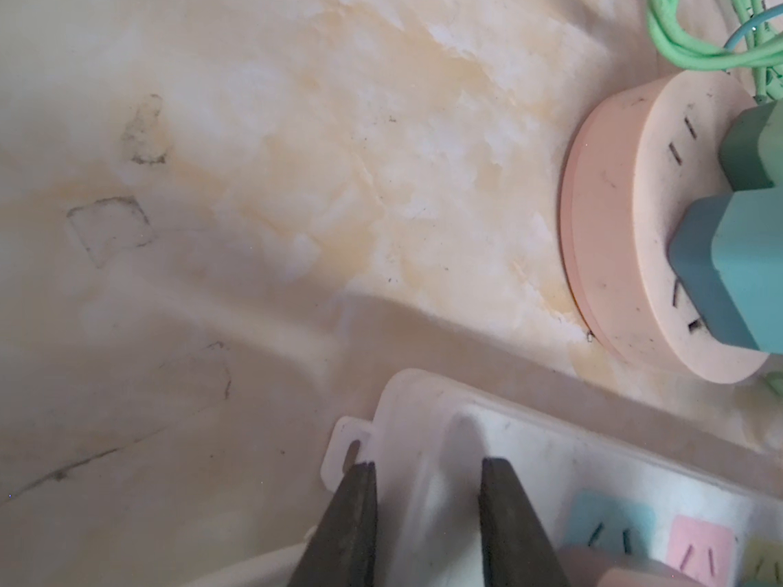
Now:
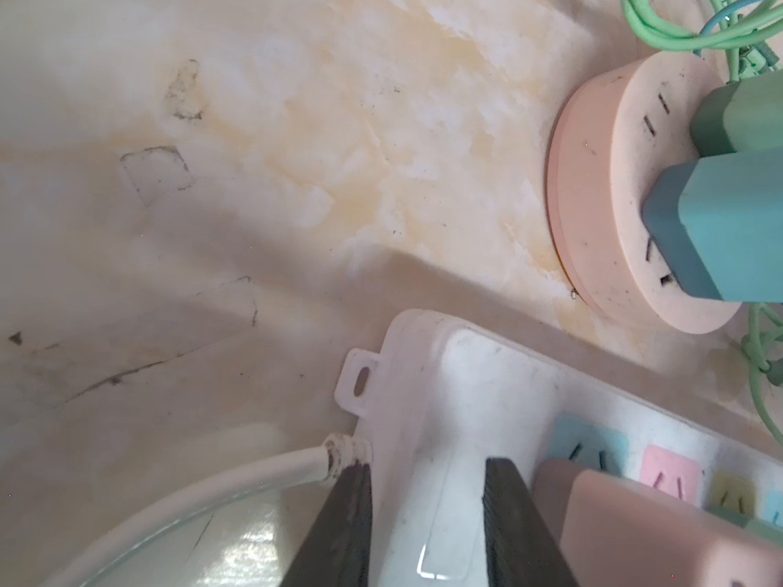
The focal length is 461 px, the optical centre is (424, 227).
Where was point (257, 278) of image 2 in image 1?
[231, 343]
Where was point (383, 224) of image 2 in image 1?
[377, 271]
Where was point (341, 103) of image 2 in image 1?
[328, 137]
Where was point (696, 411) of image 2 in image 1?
[722, 455]
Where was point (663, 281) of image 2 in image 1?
[691, 327]
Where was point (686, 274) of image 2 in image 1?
[718, 322]
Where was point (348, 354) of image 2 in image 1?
[336, 424]
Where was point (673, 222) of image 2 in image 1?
[705, 266]
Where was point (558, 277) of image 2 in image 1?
[573, 319]
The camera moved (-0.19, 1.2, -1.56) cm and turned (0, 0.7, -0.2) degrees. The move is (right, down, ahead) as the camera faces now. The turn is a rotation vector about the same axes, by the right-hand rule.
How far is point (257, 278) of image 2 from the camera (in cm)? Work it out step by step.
Match in image 1: (231, 343)
Lens distortion: small
Corrected for the turn = (231, 343) rotated by (0, -0.7, 0.2) degrees = (224, 343)
Disparity in y = 343 - 278 = 65 px
Pixels from centre = 343 - 227 = 116 px
Depth = (focal length * move down - pixels from centre * move ahead) / disparity = (461 * 1.2 - 116 * (-1.56)) / 65 = (553.2 - (-180.96)) / 65 = 734.16 / 65 = 11.3 cm
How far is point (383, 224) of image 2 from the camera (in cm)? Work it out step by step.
Match in image 1: (377, 271)
Lens distortion: small
Corrected for the turn = (377, 271) rotated by (0, -0.7, 0.2) degrees = (371, 271)
Disparity in y = 271 - 224 = 47 px
Pixels from centre = 271 - 227 = 44 px
Depth = (focal length * move down - pixels from centre * move ahead) / disparity = (461 * 1.2 - 44 * (-1.56)) / 47 = (553.2 - (-68.64)) / 47 = 621.84 / 47 = 13.2 cm
